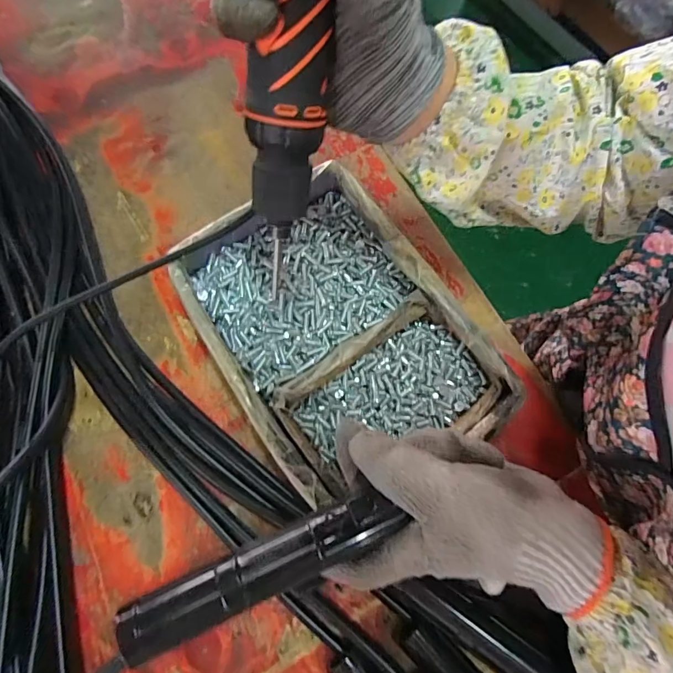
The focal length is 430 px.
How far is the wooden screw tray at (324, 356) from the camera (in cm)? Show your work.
Opposite edges: (315, 168), (494, 434)
Physical span ≈ 26.0 cm
Span in pixels = √((494 - 315)² + (434 - 168)²) = 321 px
Distance = focal length × physical span / span in pixels = 430 × 26.0 / 321 = 34.8 cm
